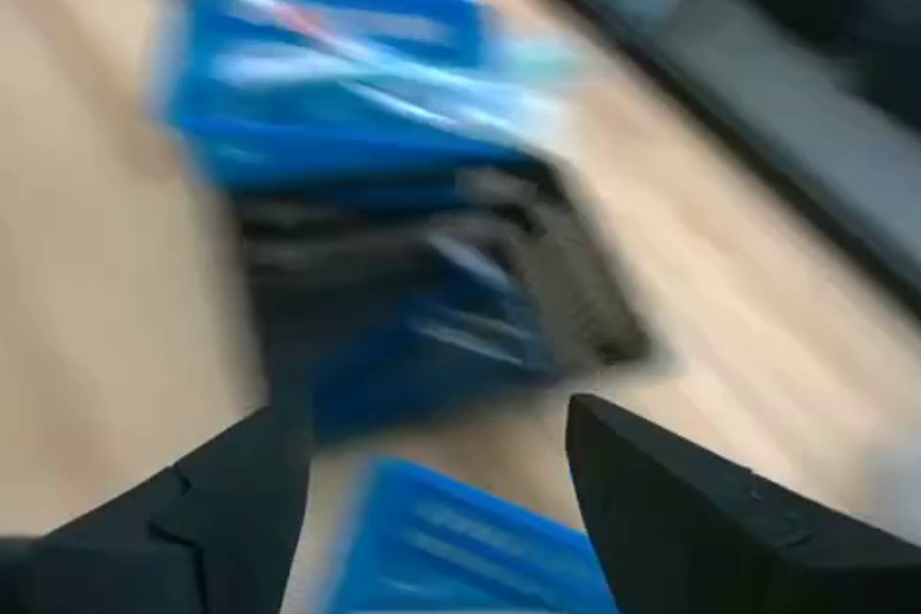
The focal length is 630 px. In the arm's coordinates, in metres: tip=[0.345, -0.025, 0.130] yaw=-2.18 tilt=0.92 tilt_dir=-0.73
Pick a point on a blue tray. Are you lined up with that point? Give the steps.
Blue tray: at (451, 552)
Going straight down, the gripper lands at: (371, 544)
Error right in the image ≈ 0.031 m
Error up in the image ≈ 0.001 m
Image right, in the arm's axes = (cos(yaw), sin(yaw)) = (cos(-2.18), sin(-2.18)) = (-0.572, -0.820)
Image up, in the arm's axes = (-sin(yaw), cos(yaw)) = (0.820, -0.572)
Move = error right × image right + error up × image up = 0.031 × (-0.572, -0.820) + 0.001 × (0.820, -0.572) = (-0.017, -0.026) m
Goal = tip + move = (0.345, -0.025) + (-0.017, -0.026) = (0.328, -0.051) m
Distance to move = √((-0.017)² + (-0.026)²) = 0.031 m
Lined up (within 0.02 m)? 0.031 ≥ 0.02, so no
